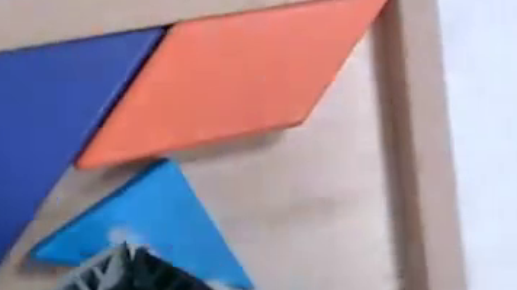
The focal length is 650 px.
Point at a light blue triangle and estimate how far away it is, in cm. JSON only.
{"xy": [160, 216], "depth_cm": 14.0}
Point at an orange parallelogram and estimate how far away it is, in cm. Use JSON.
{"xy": [238, 80], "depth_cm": 13.6}
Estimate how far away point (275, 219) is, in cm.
14.9
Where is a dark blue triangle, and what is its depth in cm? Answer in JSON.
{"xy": [6, 129], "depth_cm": 12.8}
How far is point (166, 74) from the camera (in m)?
0.132
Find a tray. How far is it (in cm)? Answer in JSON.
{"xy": [423, 167], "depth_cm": 15.0}
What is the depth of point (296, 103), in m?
0.138
